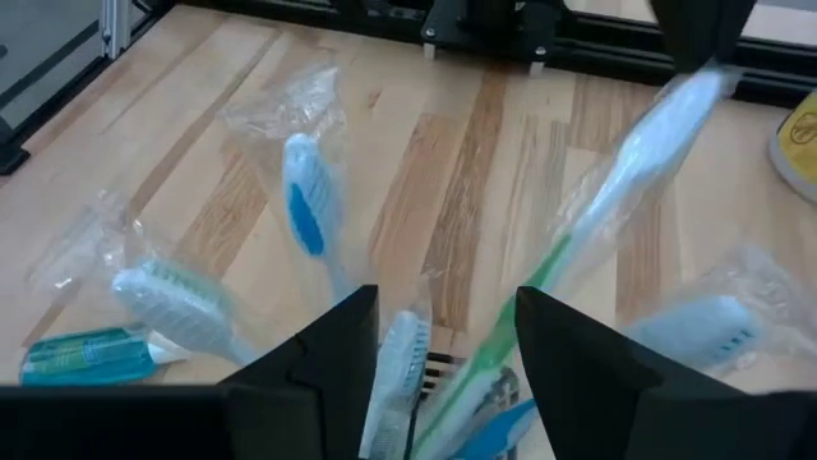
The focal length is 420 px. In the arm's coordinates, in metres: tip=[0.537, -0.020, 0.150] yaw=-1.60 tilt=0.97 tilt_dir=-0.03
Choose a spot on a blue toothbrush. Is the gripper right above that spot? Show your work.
Blue toothbrush: at (494, 440)
Where the gripper would land: (423, 420)
Error right in the picture ~ 0.017 m
Error up in the picture ~ -0.028 m
Picture right, in the arm's axes = (cos(yaw), sin(yaw)) = (cos(-1.60), sin(-1.60)) = (-0.029, -1.000)
Picture up, in the arm's axes = (-sin(yaw), cos(yaw)) = (1.000, -0.029)
Move = error right * picture right + error up * picture up = 0.017 * (-0.029, -1.000) + (-0.028) * (1.000, -0.029) = (-0.028, -0.016) m
New position = tip + move = (0.537, -0.020) + (-0.028, -0.016) = (0.509, -0.036) m
Distance to move = sqrt((-0.028)**2 + (-0.016)**2) = 0.032 m
Lined up (within 0.02 m)? 0.032 >= 0.02, so no
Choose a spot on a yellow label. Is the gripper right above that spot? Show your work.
Yellow label: at (798, 132)
Where the gripper would land: (423, 420)
Error right in the picture ~ 0.292 m
Error up in the picture ~ 0.201 m
Picture right, in the arm's axes = (cos(yaw), sin(yaw)) = (cos(-1.60), sin(-1.60)) = (-0.029, -1.000)
Picture up, in the arm's axes = (-sin(yaw), cos(yaw)) = (1.000, -0.029)
Move = error right * picture right + error up * picture up = 0.292 * (-0.029, -1.000) + 0.201 * (1.000, -0.029) = (0.193, -0.298) m
New position = tip + move = (0.537, -0.020) + (0.193, -0.298) = (0.730, -0.318) m
Distance to move = sqrt(0.193**2 + (-0.298)**2) = 0.355 m
Lined up (within 0.02 m)? 0.355 >= 0.02, so no
